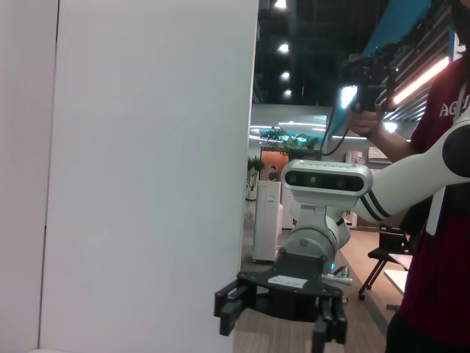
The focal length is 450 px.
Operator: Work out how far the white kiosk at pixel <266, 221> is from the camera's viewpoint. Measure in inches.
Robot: About 166.0 in.
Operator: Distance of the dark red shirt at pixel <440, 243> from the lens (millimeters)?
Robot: About 838 mm.
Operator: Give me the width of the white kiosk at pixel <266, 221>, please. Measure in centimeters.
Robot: About 24.8 cm.
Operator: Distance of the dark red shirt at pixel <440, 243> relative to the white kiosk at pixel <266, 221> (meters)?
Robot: About 3.392 m.
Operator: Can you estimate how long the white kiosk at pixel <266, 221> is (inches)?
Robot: About 30.3 in.
